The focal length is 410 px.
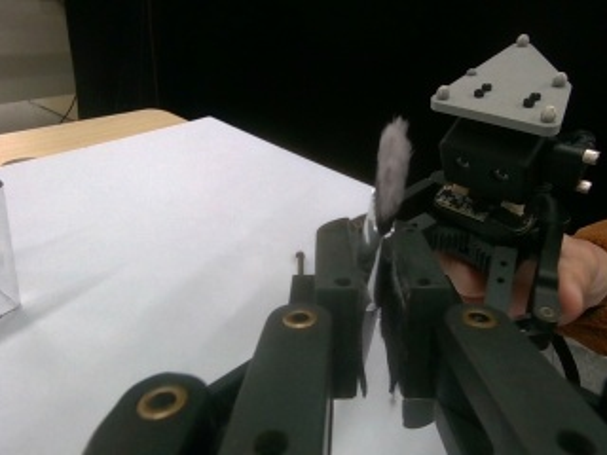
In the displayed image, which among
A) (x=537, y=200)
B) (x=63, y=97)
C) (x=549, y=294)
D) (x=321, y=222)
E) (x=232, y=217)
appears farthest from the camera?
(x=63, y=97)

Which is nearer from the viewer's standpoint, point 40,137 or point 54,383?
point 54,383

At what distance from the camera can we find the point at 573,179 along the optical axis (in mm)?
184

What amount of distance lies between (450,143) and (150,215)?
273 millimetres

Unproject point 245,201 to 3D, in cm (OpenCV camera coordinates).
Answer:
(-5.9, -2.7, 43.2)

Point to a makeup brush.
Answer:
(391, 179)

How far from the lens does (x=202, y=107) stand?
1.335m

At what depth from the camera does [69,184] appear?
386mm

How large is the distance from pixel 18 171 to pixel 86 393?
0.255 m

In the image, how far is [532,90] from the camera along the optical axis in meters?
0.183

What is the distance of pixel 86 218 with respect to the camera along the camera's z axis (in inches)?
13.75

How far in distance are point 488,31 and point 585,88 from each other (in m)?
0.212

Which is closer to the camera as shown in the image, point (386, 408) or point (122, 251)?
point (386, 408)

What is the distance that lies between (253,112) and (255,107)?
2.0 centimetres

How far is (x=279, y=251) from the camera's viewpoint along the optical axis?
371 mm

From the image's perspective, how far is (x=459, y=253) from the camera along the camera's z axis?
0.691 feet

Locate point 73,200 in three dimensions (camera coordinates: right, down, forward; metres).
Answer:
(-0.199, -0.024, 0.366)

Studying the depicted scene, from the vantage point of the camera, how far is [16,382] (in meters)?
0.222
